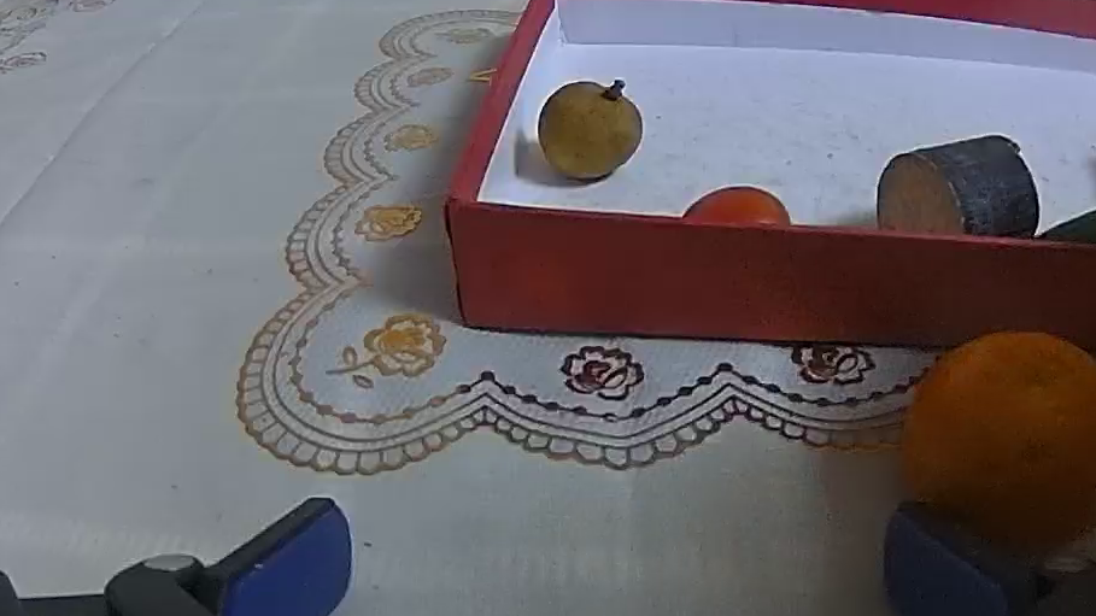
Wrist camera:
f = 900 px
The small brown fruit seen at (586, 125) is roughly 29 mm across.
The Euclidean distance from the red box seen at (748, 66) to the small brown fruit seen at (586, 125) measures 103 mm.
The distance between the lens and the red box is 319 mm.
From where the picture was taken, the orange seen at (1015, 441) is about 138 mm away.
